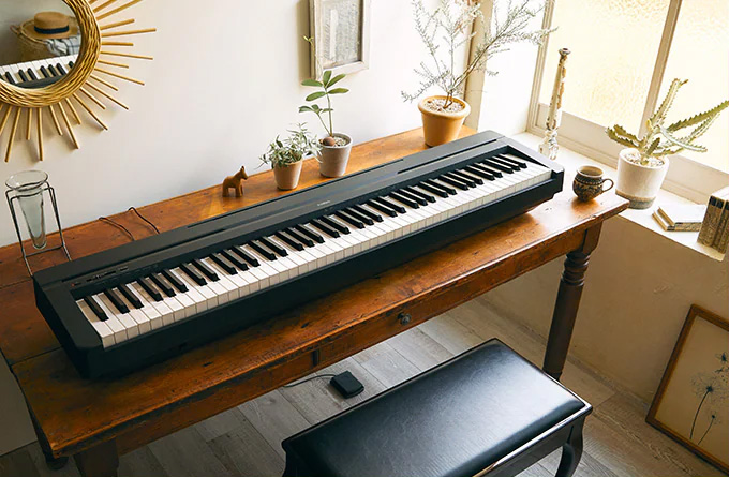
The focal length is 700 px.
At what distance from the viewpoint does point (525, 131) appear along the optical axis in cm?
295

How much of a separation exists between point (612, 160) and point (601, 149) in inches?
2.5

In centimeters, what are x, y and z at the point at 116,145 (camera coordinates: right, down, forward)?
(-69, -26, 196)

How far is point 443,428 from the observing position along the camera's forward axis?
1.68 m

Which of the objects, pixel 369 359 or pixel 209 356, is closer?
pixel 209 356

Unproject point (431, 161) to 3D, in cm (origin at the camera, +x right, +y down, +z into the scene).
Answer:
(20, -23, 205)

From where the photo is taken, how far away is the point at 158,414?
4.52 ft

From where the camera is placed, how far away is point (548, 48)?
8.93ft

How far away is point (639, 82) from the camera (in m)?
2.50

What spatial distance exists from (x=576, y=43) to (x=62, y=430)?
221cm

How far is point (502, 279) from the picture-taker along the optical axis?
1955mm

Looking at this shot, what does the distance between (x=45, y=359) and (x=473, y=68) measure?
162cm

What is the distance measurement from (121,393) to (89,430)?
0.11 metres

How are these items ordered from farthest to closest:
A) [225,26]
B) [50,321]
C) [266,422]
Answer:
[266,422] > [225,26] > [50,321]

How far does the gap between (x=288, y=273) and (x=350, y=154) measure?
86 centimetres

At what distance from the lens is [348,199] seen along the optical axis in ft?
6.01

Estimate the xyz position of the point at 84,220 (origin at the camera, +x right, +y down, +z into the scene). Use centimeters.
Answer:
(-80, -5, 199)

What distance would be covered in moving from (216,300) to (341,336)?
0.30 m

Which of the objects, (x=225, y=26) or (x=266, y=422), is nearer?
(x=225, y=26)

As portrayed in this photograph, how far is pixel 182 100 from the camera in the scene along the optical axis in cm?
203

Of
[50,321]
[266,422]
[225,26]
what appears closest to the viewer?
[50,321]

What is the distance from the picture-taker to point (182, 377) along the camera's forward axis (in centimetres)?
144

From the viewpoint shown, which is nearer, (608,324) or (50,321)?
(50,321)
